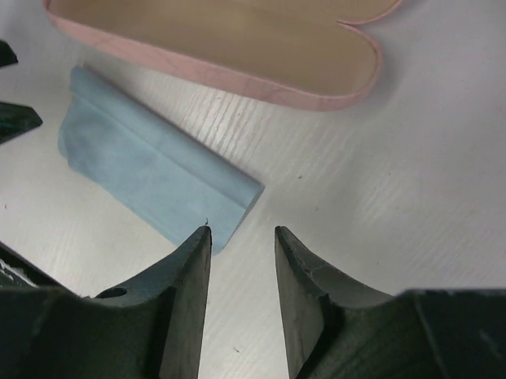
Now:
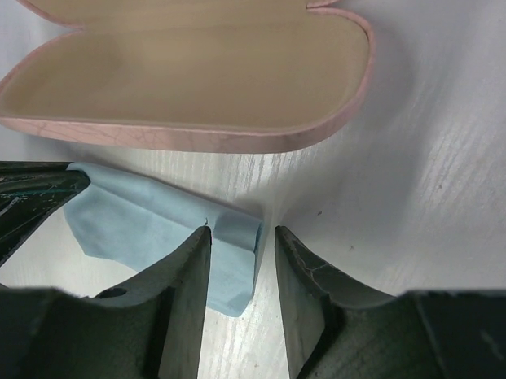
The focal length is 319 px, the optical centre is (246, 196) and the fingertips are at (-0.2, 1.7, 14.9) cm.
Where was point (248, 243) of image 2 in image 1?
[243, 202]
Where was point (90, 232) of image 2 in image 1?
[84, 149]
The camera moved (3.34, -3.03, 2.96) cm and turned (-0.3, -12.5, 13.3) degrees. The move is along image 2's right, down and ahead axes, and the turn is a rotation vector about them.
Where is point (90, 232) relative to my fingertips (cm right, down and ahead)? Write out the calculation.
Match in image 1: (84, 149)
Lens distortion: small
Corrected for the turn = (84, 149) rotated by (0.3, 12.5, -13.3) degrees = (157, 179)
Parallax in x = 157 − 90 = 67 px
Pixels from centre = 157 − 246 = -89 px
Depth = (focal length × move right − pixels from centre × move ahead) / parallax = (319 × 3.34 − (-89) × 2.96) / 67 = (1065.46 − (-263.44)) / 67 = 1328.9 / 67 = 19.8 cm
Right of the camera = (x − centre x) × depth / focal length = (90 − 246) × 19.8 / 319 = -9.7 cm
Down from the camera = (y − centre y) × depth / focal length = (232 − 196) × 19.8 / 319 = 2.2 cm
From the fingertips = (right, down, depth) − fingertips = (-9.7, 2.2, 19.8) − (-0.2, 1.7, 14.9) = (-9.5, 0.5, 4.9) cm
Would closing now pinch that exact spot? no
